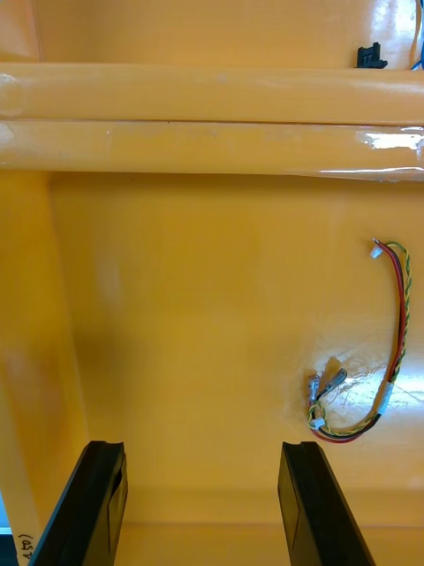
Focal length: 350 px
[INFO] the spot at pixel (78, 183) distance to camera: 175 millimeters
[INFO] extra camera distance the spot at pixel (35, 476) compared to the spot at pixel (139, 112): 75 millimeters
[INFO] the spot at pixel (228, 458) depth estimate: 247 millimeters
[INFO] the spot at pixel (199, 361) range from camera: 215 millimeters
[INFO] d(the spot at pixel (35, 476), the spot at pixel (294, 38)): 247 millimeters
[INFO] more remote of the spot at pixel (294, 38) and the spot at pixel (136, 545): the spot at pixel (136, 545)
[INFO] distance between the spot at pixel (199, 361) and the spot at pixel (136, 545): 164 millimeters
